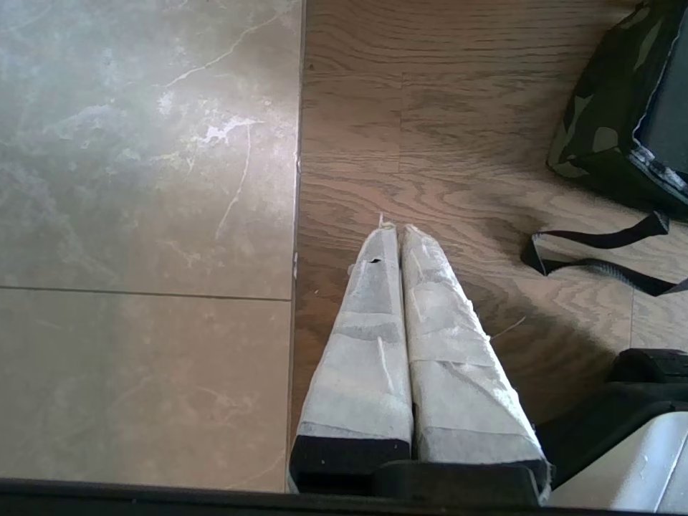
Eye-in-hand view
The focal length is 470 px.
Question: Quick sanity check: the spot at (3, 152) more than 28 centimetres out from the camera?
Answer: Yes.

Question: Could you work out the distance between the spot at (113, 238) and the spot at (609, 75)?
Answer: 62.5 centimetres.

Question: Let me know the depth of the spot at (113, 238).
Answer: 61.1 centimetres.

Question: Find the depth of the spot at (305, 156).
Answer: 60.3 centimetres.

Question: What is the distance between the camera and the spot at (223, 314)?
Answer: 60.2 centimetres.

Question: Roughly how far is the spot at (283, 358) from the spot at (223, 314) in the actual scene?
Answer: 9.7 centimetres.

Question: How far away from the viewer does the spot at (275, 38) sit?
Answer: 60.3 centimetres.

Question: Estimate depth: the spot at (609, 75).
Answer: 49.9 centimetres.

